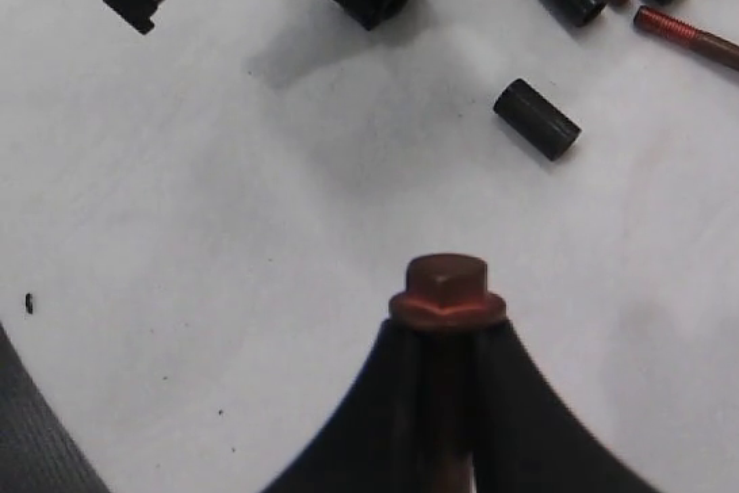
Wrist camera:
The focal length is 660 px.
If a robot wrongly reported which side of the copper-coloured bolt at (448, 287) the loose bolt at (726, 54) is on, what did it report, left or right? -> left
If a bug swapped left and right in a detector, which object would it wrongly call the right one, the loose bolt at (726, 54) or the copper-coloured bolt at (448, 287)? -> the copper-coloured bolt
A curtain is raised over the photo from its bottom edge. Which of the loose bolt at (726, 54) or the copper-coloured bolt at (448, 287) gets covered first? -> the copper-coloured bolt
If a printer prints this photo starting from its top edge, which of the loose bolt at (726, 54) or the copper-coloured bolt at (448, 287) gets printed first? -> the loose bolt
If someone said the copper-coloured bolt at (448, 287) is farther from the camera than the loose bolt at (726, 54), would they be wrong or right? -> wrong
